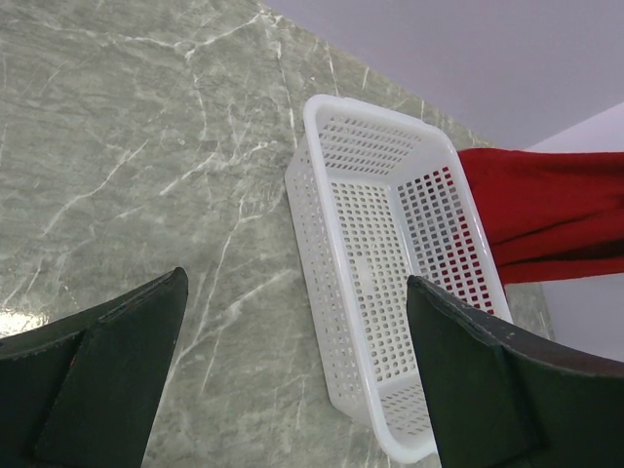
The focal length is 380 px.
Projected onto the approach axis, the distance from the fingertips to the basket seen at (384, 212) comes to 12 inches.
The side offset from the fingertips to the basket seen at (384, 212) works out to 4 inches right.
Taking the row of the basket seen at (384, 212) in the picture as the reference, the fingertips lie below it.
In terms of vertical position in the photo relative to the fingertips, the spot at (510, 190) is further up.
